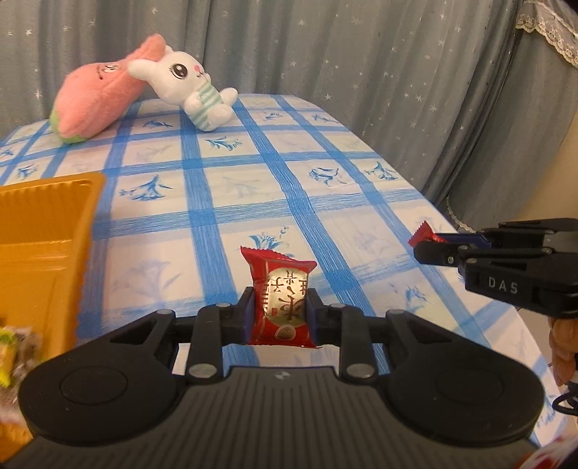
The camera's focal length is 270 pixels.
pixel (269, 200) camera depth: 0.32 m
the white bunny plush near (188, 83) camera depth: 0.36 m
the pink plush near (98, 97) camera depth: 0.31 m
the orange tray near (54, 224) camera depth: 0.21 m
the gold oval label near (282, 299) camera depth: 0.14 m
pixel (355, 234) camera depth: 0.31 m
